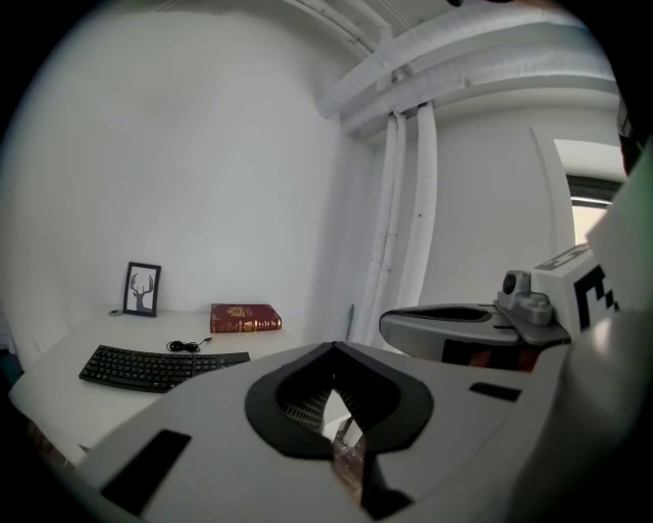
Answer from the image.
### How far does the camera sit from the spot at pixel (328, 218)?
Roughly 87.6 centimeters.

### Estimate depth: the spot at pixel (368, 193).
Roughly 102.6 centimeters.

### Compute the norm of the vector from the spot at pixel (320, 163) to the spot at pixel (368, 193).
Roughly 40.8 centimeters.

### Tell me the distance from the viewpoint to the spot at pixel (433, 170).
Roughly 50.3 centimeters.

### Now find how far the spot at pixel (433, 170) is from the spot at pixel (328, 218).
Roughly 58.1 centimeters.

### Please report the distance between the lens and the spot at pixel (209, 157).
Roughly 49.5 centimeters.

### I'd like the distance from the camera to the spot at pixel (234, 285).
Roughly 63.2 centimeters.

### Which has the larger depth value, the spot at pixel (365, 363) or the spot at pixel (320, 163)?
The spot at pixel (320, 163).

